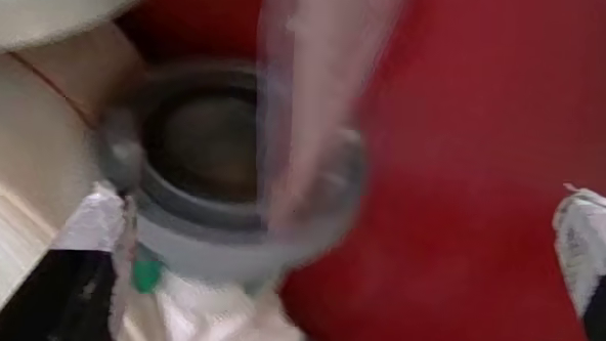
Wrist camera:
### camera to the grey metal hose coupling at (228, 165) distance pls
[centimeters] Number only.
25.3

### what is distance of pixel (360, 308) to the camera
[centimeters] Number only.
42.8

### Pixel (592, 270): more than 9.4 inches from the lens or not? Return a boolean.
False

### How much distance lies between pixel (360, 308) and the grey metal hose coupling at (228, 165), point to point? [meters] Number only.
0.208

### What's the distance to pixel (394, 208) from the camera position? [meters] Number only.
0.355

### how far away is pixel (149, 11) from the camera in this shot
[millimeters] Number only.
304

